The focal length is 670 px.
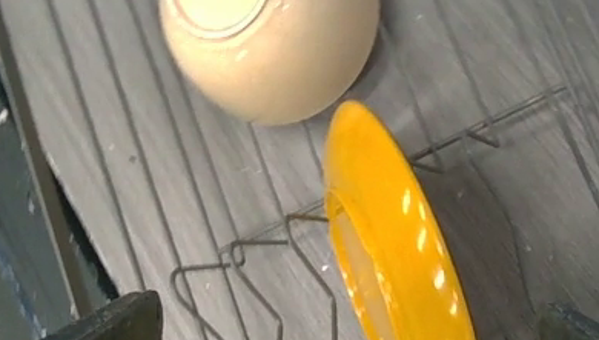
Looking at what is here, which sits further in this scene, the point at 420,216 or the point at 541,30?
the point at 541,30

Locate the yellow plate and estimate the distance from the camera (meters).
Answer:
(400, 265), 0.226 meters

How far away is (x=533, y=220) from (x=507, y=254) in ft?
0.07

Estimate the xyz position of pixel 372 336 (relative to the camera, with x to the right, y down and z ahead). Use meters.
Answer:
(0.032, 0.072, 0.281)

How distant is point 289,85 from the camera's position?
1.078ft

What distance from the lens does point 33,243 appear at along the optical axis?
46.5cm

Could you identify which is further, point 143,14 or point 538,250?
point 143,14

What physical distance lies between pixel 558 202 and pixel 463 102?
7.2cm

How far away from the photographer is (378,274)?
0.24 meters

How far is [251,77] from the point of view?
32.5 centimetres

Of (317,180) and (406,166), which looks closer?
(406,166)

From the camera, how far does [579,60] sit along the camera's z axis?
0.33 meters

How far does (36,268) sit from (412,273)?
325 millimetres

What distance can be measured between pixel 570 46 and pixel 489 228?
3.91 inches

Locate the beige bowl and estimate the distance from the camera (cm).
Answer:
(271, 11), 31.0 cm

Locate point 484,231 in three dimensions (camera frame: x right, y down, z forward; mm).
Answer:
(96, 32, 336)

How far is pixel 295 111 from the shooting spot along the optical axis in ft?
1.14

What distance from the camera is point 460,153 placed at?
13.65 inches

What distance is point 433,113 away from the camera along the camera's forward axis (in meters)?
0.35
